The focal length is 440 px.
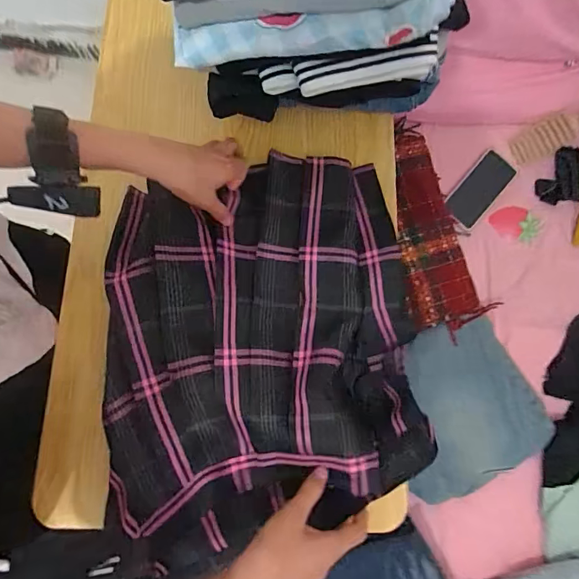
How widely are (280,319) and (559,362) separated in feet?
1.94

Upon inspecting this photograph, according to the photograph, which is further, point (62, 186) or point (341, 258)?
point (341, 258)

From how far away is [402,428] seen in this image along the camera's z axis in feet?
1.42

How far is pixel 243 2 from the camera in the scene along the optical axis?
0.37 metres

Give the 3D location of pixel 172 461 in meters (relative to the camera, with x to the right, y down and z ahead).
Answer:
(-0.114, 0.167, 0.444)

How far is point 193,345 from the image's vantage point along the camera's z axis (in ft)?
1.54

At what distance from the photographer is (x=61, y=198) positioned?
393 millimetres

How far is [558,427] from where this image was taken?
2.512ft

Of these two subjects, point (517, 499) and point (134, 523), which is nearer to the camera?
point (134, 523)

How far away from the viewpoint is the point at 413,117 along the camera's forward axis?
2.691ft

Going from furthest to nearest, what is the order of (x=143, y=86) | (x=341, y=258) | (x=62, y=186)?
1. (x=143, y=86)
2. (x=341, y=258)
3. (x=62, y=186)

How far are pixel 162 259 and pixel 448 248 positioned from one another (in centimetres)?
52.0

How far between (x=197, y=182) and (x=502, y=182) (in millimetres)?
675

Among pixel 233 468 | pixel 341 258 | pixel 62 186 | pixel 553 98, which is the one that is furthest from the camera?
pixel 553 98

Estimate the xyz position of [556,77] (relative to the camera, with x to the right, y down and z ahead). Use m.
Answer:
(0.494, -0.392, 0.765)

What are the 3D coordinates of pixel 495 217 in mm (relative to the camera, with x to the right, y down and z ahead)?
(410, -145, 846)

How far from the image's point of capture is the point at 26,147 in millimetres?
362

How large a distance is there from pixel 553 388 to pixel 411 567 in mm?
391

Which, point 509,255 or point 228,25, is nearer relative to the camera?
point 228,25

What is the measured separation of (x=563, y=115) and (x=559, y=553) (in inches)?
30.35

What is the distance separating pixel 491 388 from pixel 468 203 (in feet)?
1.17

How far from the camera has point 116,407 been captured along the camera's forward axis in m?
0.45

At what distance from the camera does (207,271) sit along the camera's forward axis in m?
0.49
